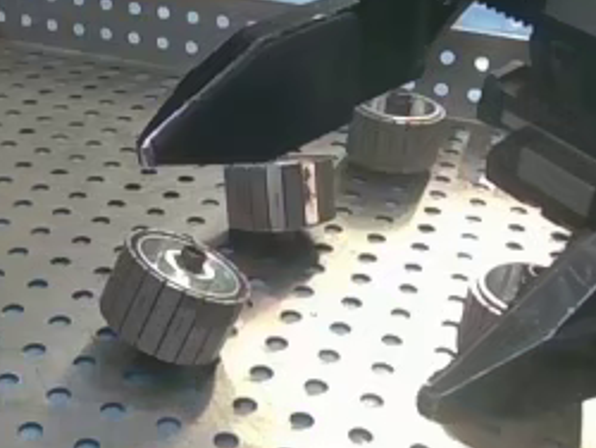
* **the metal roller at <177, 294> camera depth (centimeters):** 24.0
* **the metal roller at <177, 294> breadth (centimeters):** 3.4
